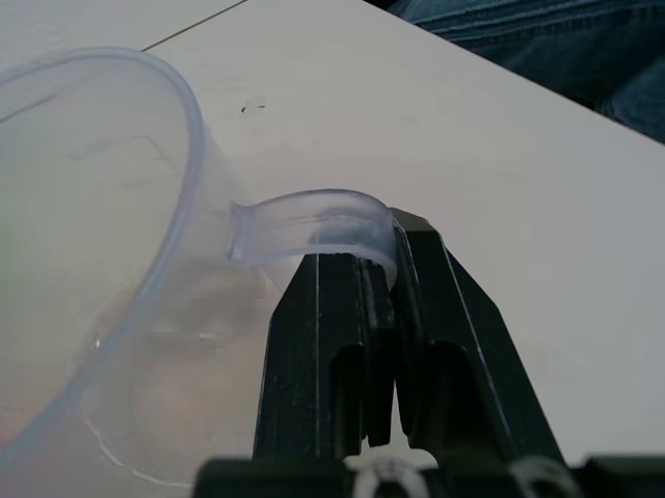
deeper object, the surface at (x=243, y=467) vs the surface at (x=366, y=218) ... surface at (x=366, y=218)
camera-to-surface at (x=320, y=226) distance (centimetres) ... 7.2
depth reading for the surface at (x=435, y=435) (centimetres) ... 6.0
lens-to-surface at (x=455, y=291) distance (centimetres) ... 6.2
range the surface at (x=366, y=218) to the surface at (x=320, y=226) (centimetres) ... 0.8
